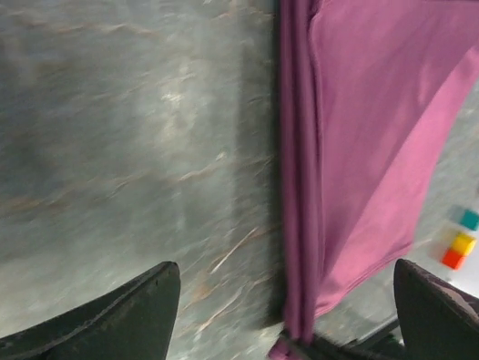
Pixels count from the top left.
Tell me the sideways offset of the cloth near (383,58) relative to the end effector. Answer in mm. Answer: Right by 58 millimeters.
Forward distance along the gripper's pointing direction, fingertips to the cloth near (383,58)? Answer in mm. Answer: Around 136 millimeters.
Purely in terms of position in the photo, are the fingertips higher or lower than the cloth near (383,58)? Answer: Lower.
